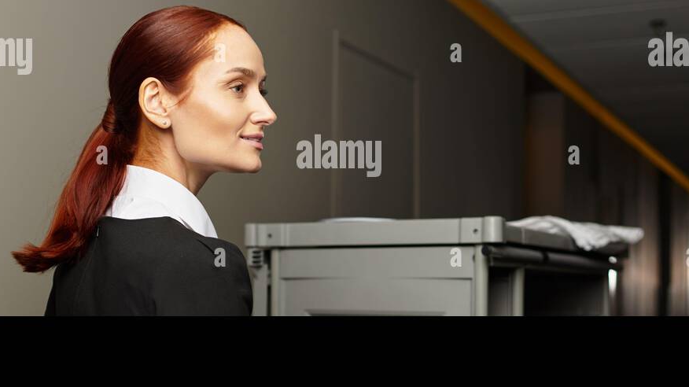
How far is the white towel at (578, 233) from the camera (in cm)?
243.6
